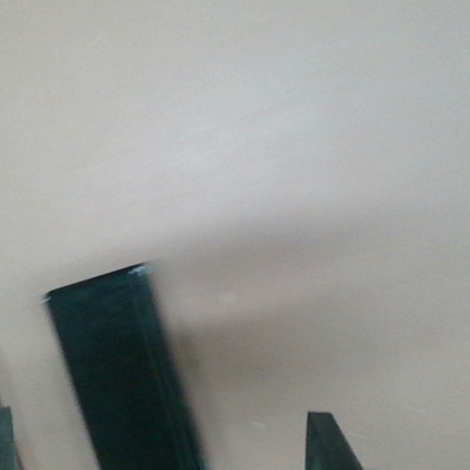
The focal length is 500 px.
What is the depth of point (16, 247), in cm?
34.2
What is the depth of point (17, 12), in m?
0.328
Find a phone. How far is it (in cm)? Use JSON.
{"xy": [124, 385], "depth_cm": 33.6}
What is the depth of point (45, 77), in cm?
33.1
